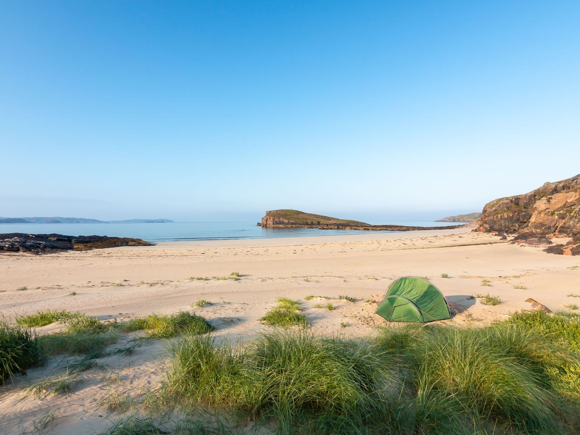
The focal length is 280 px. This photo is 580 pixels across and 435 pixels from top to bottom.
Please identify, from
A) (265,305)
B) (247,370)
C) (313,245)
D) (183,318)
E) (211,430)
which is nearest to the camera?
(211,430)

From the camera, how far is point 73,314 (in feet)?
28.7

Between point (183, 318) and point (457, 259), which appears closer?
point (183, 318)

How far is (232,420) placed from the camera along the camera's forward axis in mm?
3677

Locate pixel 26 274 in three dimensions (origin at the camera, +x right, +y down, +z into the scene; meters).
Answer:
(-17.11, 3.75, 18.64)

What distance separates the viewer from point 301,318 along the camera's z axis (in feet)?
27.8

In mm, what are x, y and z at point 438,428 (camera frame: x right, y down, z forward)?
(1841, 2618, 3441)

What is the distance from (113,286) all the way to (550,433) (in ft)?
55.5

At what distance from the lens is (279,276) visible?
17697mm

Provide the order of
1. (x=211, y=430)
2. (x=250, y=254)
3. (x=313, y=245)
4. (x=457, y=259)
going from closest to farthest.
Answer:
(x=211, y=430) → (x=457, y=259) → (x=250, y=254) → (x=313, y=245)

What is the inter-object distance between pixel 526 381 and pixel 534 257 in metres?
26.5

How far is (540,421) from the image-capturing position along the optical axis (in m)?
3.54

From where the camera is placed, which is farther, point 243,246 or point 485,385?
point 243,246

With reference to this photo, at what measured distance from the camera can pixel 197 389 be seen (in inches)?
161

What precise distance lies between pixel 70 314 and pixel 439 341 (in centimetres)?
1002

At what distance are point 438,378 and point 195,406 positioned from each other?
3.64m

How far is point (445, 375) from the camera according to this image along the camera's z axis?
4.28m

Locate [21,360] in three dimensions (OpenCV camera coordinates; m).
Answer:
(-4.47, 2.39, 4.78)

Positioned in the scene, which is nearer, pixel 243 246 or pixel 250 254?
pixel 250 254

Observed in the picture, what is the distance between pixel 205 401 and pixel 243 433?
860 mm

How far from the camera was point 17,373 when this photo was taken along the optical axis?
4633 millimetres

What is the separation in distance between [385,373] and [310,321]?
4586 millimetres

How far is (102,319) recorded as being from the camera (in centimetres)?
909
